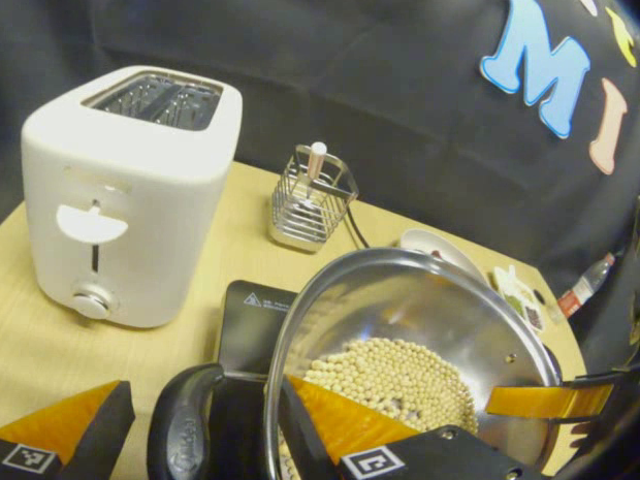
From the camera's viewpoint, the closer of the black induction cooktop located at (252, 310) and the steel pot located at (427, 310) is the black induction cooktop.
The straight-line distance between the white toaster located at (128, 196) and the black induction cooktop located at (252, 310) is 137 mm.
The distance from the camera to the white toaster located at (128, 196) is 139 mm.
